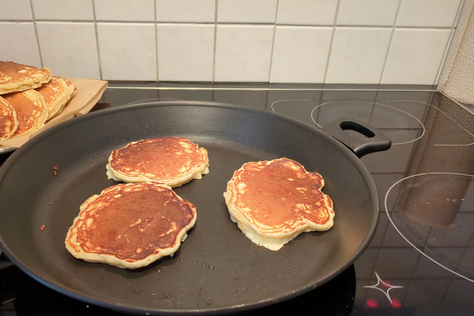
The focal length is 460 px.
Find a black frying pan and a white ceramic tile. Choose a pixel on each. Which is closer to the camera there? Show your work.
Black frying pan: pixel (213, 236), depth ≈ 42.3 cm
White ceramic tile: pixel (415, 56), depth ≈ 69.2 cm
Depths: 42.3 < 69.2
Closer: black frying pan
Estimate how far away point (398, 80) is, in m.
0.718
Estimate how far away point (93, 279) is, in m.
0.377
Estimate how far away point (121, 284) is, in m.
0.373
